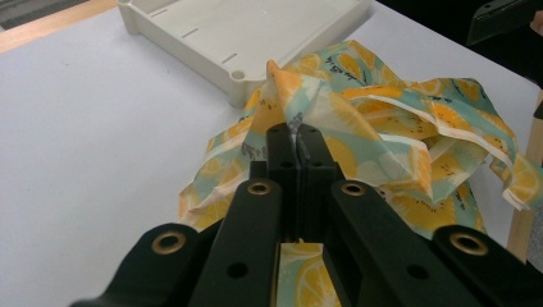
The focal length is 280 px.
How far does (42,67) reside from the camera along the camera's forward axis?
280mm

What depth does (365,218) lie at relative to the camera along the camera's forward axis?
65mm

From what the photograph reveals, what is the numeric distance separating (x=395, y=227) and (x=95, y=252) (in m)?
0.213

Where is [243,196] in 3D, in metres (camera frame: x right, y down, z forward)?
(-0.007, 0.011, 0.075)

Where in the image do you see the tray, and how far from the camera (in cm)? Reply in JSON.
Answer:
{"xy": [242, 32], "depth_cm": 35.6}

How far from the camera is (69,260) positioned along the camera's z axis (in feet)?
0.634

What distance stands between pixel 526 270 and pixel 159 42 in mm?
349

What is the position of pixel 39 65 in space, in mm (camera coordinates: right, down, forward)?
(-237, -90, 281)

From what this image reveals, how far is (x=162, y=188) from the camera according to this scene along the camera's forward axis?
0.233 meters

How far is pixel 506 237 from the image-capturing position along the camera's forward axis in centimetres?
26.2

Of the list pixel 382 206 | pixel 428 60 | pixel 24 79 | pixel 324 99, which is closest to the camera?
pixel 382 206

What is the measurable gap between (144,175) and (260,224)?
202mm

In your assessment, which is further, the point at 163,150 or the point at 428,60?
the point at 428,60

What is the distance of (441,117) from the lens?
16.0 cm

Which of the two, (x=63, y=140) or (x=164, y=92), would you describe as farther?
(x=164, y=92)

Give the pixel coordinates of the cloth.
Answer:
(384, 128)

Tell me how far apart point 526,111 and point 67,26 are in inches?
23.04

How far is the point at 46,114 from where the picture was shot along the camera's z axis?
252 millimetres

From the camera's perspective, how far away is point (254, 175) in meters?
0.096
